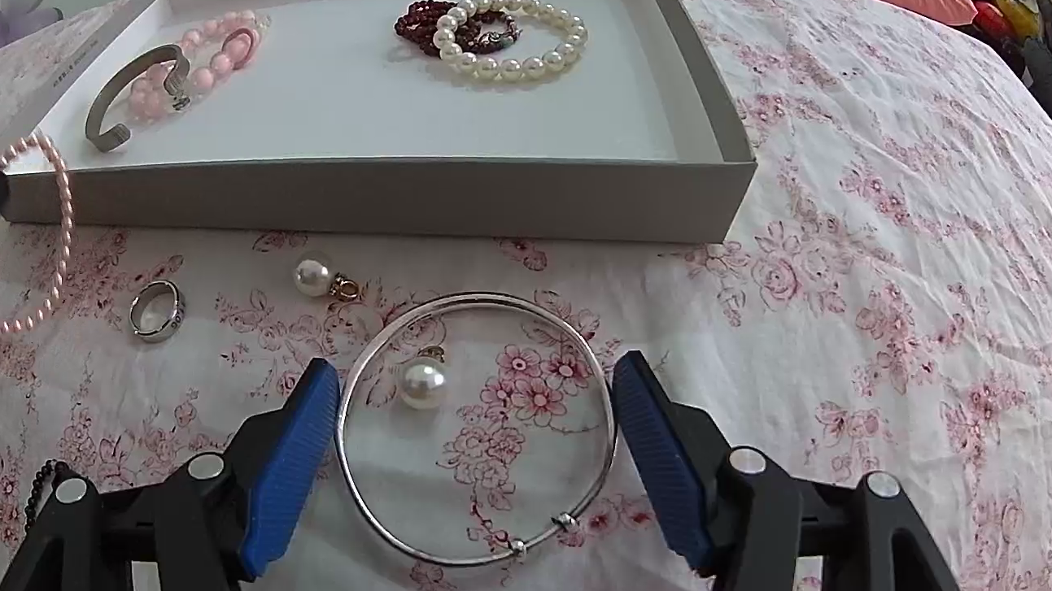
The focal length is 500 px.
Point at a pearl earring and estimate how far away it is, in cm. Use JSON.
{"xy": [313, 275], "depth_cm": 13.8}
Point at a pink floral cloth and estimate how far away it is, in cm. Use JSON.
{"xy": [878, 293], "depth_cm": 13.0}
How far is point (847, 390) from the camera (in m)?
0.112
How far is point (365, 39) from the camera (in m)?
0.233
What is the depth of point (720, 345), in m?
0.126
